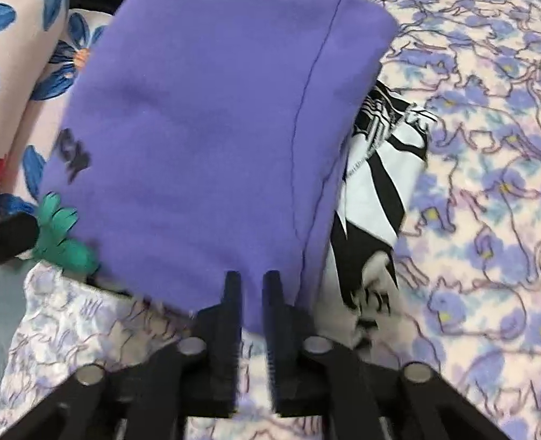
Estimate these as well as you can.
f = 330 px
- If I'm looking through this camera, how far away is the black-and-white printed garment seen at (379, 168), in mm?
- Roughly 243 mm.
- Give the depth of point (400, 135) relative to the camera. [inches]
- Roughly 9.9 in.
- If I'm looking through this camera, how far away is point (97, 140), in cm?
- Roughly 20.4 cm.
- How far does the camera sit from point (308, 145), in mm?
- Roughly 208 mm.
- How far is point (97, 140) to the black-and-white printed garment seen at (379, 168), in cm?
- Roughly 21.0 cm.
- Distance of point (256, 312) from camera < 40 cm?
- Yes.
